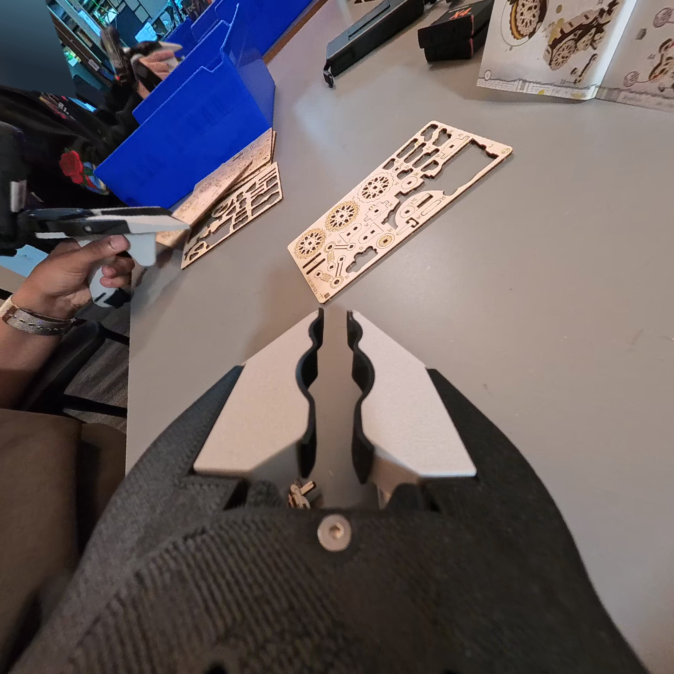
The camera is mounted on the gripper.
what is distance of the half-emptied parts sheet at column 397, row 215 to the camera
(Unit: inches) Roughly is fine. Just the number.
8
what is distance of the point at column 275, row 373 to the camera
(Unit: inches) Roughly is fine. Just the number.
4
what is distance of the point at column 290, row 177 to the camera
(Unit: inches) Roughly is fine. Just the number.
13
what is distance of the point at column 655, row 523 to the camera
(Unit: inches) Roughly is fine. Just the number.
4
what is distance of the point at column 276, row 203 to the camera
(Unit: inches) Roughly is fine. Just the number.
13
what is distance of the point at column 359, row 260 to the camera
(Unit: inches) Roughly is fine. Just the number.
9
